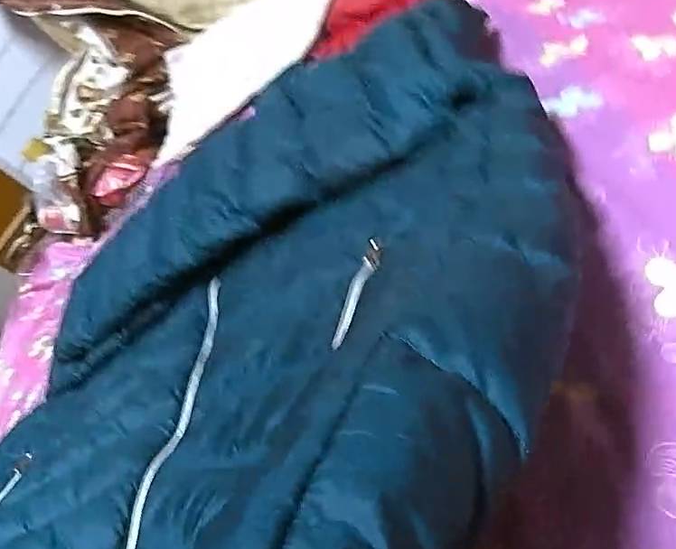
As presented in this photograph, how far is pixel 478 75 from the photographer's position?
30.9cm

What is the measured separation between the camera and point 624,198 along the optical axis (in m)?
0.257

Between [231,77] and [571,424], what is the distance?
2.482 feet

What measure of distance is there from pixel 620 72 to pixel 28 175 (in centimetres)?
150.9

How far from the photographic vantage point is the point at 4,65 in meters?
1.199

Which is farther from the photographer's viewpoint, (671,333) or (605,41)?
(605,41)

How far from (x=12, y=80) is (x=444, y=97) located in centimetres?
133.7

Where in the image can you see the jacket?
(322,330)

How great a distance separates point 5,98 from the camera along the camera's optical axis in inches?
49.41

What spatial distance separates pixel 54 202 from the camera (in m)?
1.160

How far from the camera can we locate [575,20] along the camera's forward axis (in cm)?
40.1

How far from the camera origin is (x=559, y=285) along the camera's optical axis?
0.564 ft

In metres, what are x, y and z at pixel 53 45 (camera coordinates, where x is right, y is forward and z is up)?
(-0.650, 1.184, 0.617)

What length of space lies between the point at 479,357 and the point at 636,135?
223mm

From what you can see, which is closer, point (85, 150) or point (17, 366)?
point (17, 366)

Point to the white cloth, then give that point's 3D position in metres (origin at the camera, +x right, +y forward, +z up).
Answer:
[249, 51], at (-0.117, 0.807, 0.350)

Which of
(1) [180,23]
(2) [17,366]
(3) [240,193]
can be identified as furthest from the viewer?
(1) [180,23]

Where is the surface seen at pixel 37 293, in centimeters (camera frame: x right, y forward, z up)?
(-63.6, 107.9, -1.5)

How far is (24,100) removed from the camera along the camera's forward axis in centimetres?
126.8
